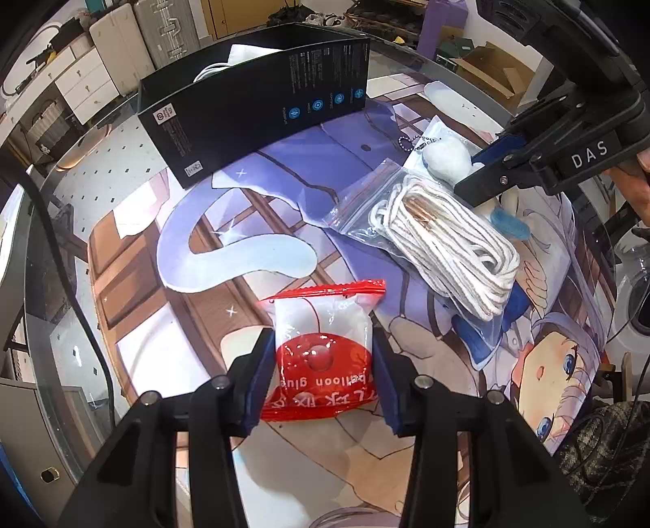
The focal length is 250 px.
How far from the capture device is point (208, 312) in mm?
133

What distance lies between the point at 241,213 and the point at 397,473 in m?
0.19

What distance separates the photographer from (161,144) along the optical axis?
12.1cm

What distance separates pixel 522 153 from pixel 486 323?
98 millimetres

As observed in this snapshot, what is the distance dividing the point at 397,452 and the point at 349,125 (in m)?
0.24

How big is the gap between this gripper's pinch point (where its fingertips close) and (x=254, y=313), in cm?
4.0

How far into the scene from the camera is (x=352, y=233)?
5.44 inches

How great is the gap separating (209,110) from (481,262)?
7.39 inches

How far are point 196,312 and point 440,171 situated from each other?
0.599ft

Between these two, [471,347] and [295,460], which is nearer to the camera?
[295,460]

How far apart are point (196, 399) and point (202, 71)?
27.2 centimetres

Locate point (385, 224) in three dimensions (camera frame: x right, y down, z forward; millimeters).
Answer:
(34, -25, 133)

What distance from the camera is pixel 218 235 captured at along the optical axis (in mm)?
151

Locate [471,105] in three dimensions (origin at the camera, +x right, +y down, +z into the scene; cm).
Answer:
(18.5, -20.7, 22.2)

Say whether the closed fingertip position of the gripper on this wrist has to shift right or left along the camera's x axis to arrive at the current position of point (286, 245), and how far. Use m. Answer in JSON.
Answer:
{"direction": "left", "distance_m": 0.022}

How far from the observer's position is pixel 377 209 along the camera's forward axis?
142mm

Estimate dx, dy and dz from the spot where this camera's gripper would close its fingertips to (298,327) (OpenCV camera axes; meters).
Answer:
(-0.011, -0.009, -0.023)

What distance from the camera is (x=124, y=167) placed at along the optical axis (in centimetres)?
75.3

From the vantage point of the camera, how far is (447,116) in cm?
20.6

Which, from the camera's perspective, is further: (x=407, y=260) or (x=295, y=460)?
(x=407, y=260)

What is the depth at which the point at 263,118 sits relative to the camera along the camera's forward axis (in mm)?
155

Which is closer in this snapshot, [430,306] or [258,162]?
[430,306]

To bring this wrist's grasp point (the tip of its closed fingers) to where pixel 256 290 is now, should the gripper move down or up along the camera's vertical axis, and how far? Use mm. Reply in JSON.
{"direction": "up", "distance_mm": 23}

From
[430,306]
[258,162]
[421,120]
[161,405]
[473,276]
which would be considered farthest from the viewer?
[421,120]

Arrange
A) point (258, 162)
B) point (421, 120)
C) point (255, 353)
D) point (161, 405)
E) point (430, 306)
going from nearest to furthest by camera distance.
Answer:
1. point (161, 405)
2. point (255, 353)
3. point (430, 306)
4. point (258, 162)
5. point (421, 120)

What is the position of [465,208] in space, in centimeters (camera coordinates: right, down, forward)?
(8.8, -3.8, 13.4)

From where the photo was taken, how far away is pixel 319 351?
105mm
